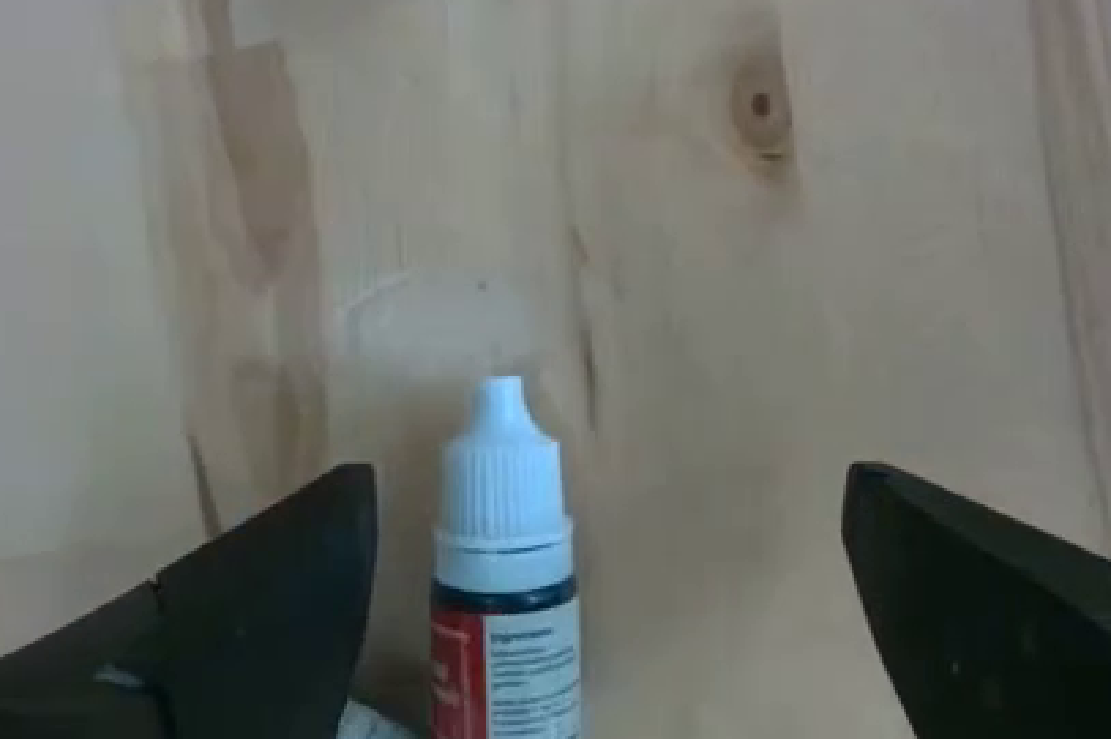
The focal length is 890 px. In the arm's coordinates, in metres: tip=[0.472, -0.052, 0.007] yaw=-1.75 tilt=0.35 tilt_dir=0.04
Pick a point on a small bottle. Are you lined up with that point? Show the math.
Small bottle: at (506, 623)
Spot straight below the gripper: (631, 497)
Error right in the image ≈ -0.015 m
Error up in the image ≈ -0.013 m
Image right, in the arm's axes = (cos(yaw), sin(yaw)) = (cos(-1.75), sin(-1.75)) = (-0.178, -0.984)
Image up, in the arm's axes = (-sin(yaw), cos(yaw)) = (0.984, -0.178)
Move = error right × image right + error up × image up = -0.015 × (-0.178, -0.984) + (-0.013) × (0.984, -0.178) = (-0.010, 0.017) m
Target = tip + move = (0.472, -0.052) + (-0.010, 0.017) = (0.462, -0.035) m
Distance to move = √((-0.010)² + 0.017²) = 0.01972 m
Lined up (within 0.02 m)? 0.01972 < 0.02, so yes
